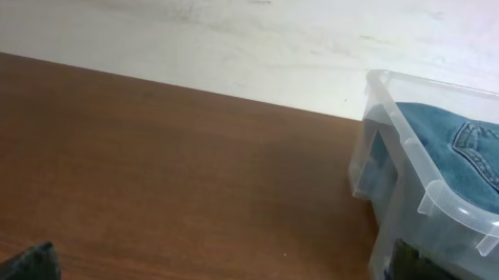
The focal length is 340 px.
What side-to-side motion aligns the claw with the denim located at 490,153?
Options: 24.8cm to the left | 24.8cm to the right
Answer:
24.8cm to the right
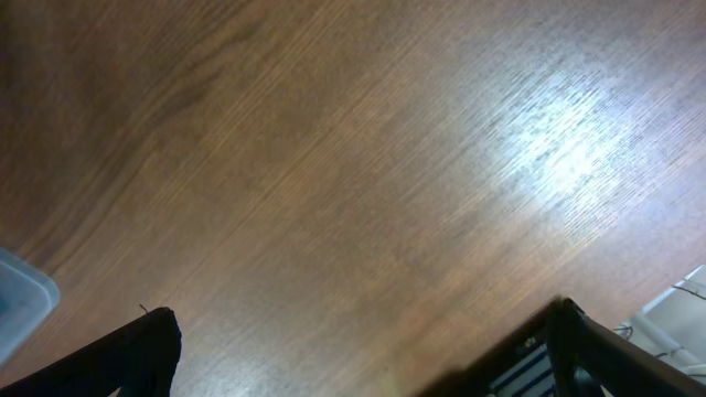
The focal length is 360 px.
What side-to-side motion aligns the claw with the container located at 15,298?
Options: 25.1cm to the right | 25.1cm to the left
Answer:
25.1cm to the left
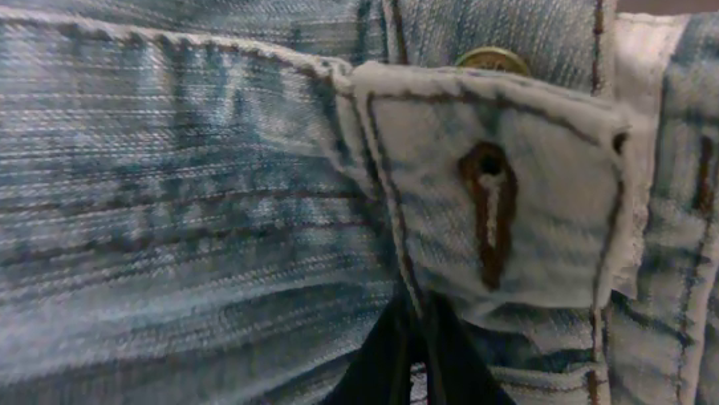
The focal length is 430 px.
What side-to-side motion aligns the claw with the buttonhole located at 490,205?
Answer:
1.3cm to the right
